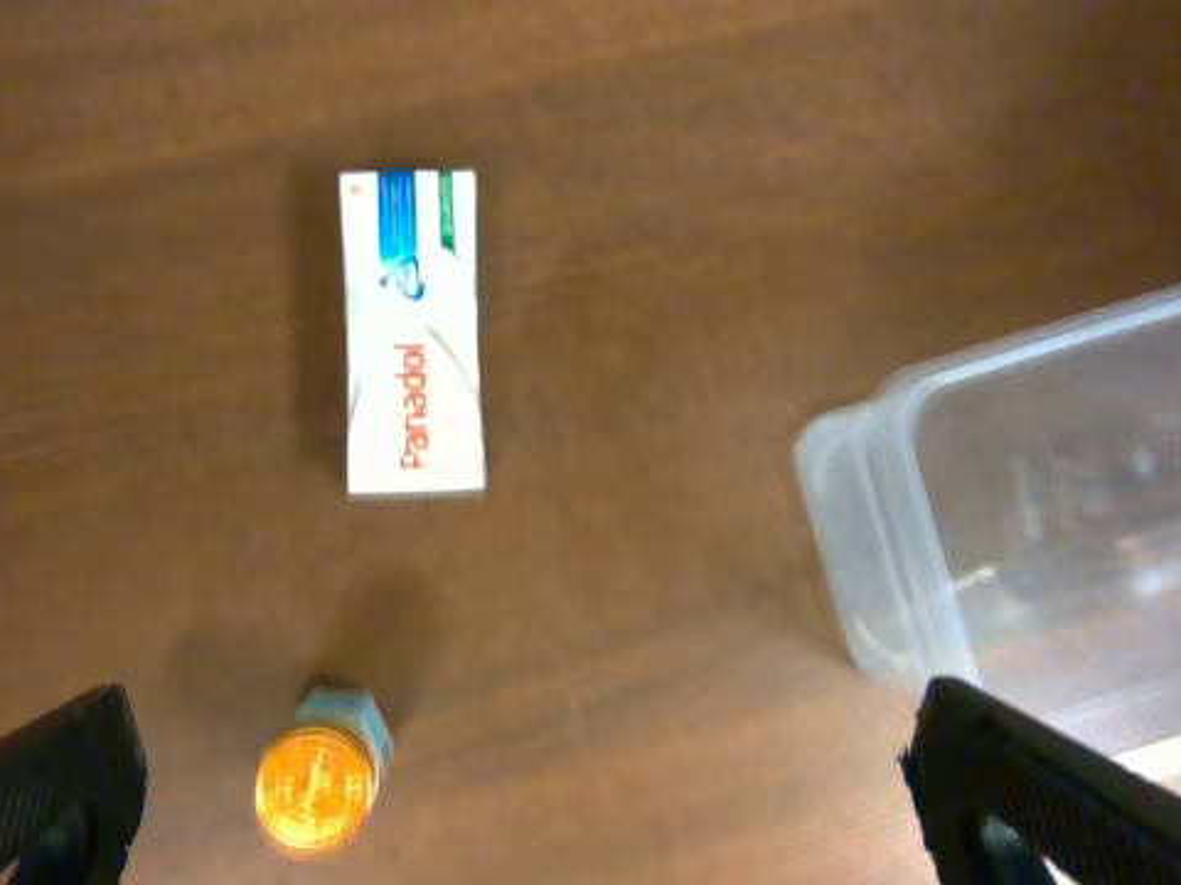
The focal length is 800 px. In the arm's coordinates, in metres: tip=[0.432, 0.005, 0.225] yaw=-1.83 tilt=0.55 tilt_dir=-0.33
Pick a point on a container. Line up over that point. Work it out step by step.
Container: pixel (1064, 487)
Where the gripper would land: (506, 580)
Gap right in the picture ≈ 0.244 m
Gap up in the picture ≈ 0.041 m
Picture right, in the arm's axes = (cos(yaw), sin(yaw)) = (cos(-1.83), sin(-1.83)) = (-0.256, -0.967)
Picture up, in the arm's axes = (-sin(yaw), cos(yaw)) = (0.967, -0.256)
Move = gap right × picture right + gap up × picture up = 0.244 × (-0.256, -0.967) + 0.041 × (0.967, -0.256) = (-0.023, -0.246) m
Goal = tip + move = (0.432, 0.005) + (-0.023, -0.246) = (0.409, -0.241) m
Distance to move = √((-0.023)² + (-0.246)²) = 0.247 m
Lined up already (within 0.02 m)? 0.247 ≥ 0.02, so no
